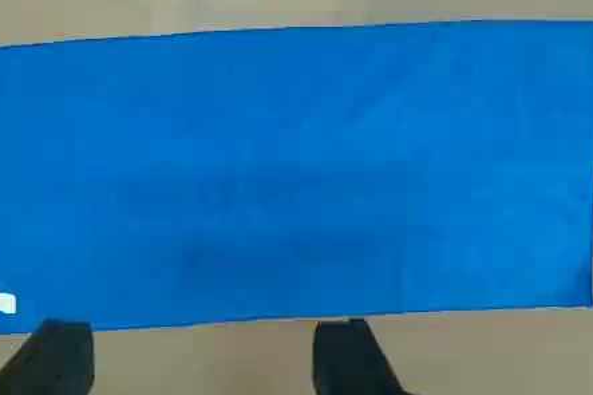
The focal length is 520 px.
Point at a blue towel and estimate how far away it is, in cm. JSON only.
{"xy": [391, 168], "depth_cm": 59.6}
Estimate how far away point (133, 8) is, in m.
0.571
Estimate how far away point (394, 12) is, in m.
0.573
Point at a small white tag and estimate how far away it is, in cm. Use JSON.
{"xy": [2, 301], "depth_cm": 62.4}
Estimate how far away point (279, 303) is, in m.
0.623
